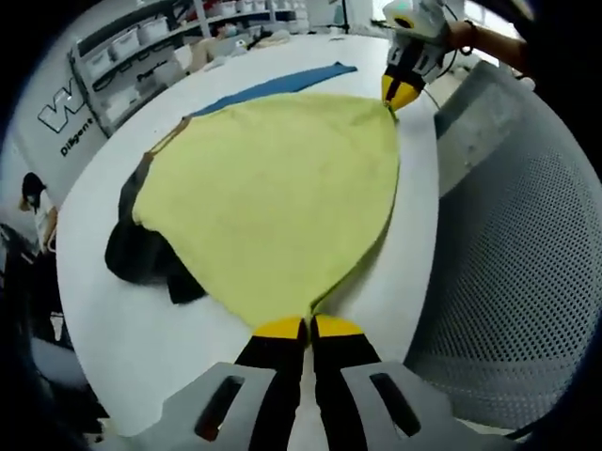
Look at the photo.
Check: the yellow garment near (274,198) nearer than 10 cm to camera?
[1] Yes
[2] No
[2]
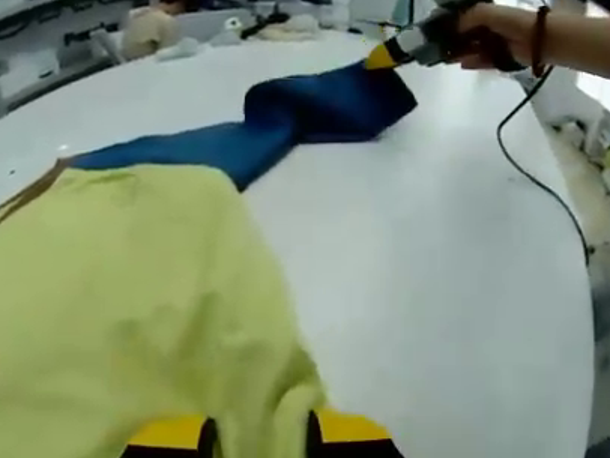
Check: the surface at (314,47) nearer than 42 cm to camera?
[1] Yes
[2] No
[2]
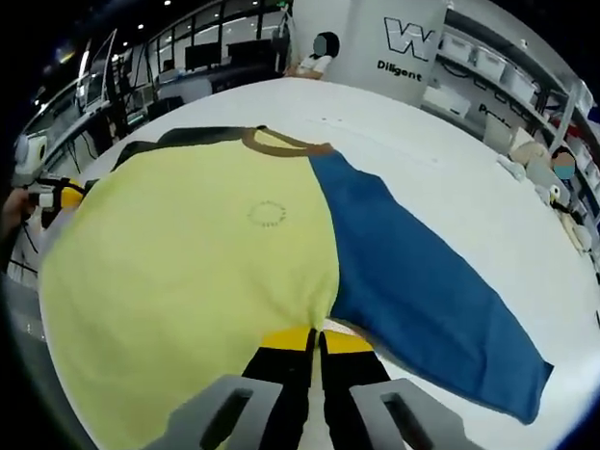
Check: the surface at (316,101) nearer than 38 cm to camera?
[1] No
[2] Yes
[1]
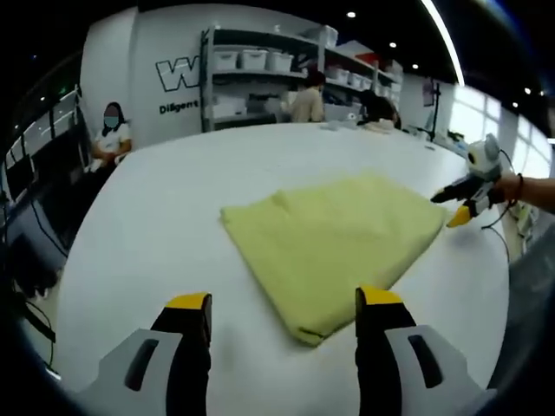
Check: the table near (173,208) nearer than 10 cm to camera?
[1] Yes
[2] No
[2]
